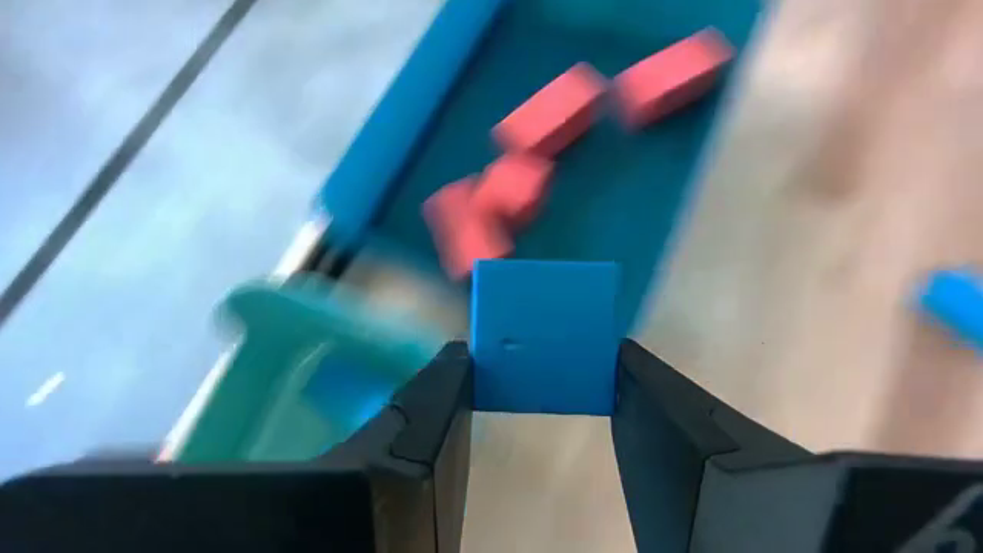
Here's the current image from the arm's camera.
[request] Which object is physically narrower, the red cube located at (673, 76) or the blue block located at (544, 337)?
[reply] The blue block.
[request] Along the camera's depth axis, is the blue block located at (544, 337) closer or farther than the red cube located at (673, 76)?
[reply] Closer.
[request] The blue block located at (544, 337) doesn't move. Which direction in the frame, up or down, does the red cube located at (673, 76) have to travel to reach it?
[reply] Down.
[request] Tell me which way the red cube located at (673, 76) should move sideways to be centred in the frame.
[reply] Left.
